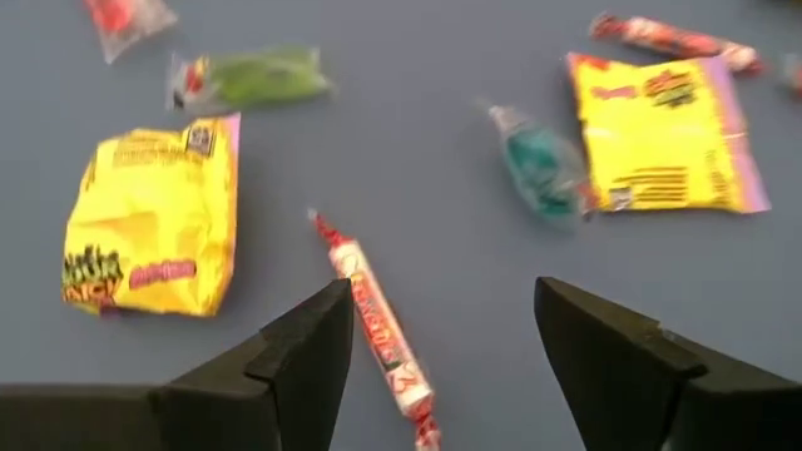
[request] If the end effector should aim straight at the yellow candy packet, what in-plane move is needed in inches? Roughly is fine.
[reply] left: 4; up: 0
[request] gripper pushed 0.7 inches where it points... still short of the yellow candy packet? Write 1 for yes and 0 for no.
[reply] 1
